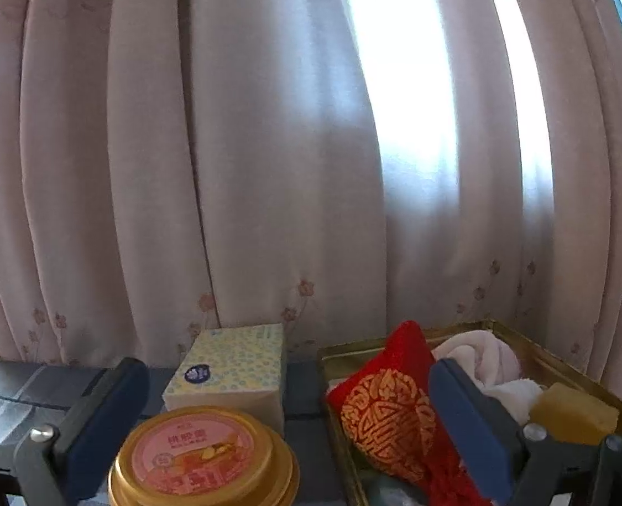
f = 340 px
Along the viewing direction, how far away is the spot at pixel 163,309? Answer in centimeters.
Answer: Approximately 34.9 centimeters.
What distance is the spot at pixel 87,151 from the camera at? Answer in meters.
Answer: Approximately 0.296 meters.
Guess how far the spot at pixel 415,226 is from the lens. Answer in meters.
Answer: Approximately 0.360 meters.
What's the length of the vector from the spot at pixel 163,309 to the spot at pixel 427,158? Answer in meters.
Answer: Approximately 0.336 meters.
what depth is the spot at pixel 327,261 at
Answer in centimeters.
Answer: Approximately 35.5 centimeters.
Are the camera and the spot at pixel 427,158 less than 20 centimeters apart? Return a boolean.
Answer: False
